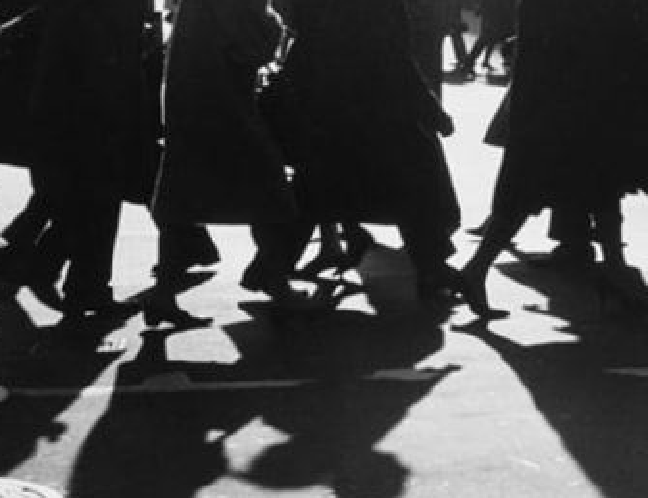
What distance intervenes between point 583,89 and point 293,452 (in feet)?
10.3

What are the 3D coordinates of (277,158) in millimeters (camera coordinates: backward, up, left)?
(-9492, 362, 185)

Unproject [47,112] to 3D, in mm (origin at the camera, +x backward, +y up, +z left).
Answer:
(-9687, 559, 1134)

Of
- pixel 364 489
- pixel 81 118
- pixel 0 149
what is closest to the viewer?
pixel 364 489

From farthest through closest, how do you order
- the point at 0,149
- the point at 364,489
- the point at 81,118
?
the point at 0,149, the point at 81,118, the point at 364,489

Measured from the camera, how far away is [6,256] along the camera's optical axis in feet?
34.1

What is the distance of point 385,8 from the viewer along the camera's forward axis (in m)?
9.98

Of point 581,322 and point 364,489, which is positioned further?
point 581,322

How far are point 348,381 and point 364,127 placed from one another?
6.08 feet

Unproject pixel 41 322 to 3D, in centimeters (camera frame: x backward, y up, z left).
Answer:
(-997, -31, 119)

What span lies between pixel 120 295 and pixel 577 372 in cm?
281

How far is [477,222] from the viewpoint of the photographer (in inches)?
548

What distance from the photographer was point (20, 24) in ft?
35.7

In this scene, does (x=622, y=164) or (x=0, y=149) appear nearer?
(x=622, y=164)

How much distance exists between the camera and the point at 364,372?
8.59 m

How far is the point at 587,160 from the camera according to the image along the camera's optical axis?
9804 millimetres

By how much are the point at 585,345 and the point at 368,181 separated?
1.30m

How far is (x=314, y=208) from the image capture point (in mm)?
10097

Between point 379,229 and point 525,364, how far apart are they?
15.9ft

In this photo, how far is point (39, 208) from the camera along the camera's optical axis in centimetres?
1033

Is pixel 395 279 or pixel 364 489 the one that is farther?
pixel 395 279

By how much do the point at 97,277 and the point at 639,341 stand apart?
222 cm

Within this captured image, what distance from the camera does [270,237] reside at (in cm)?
959
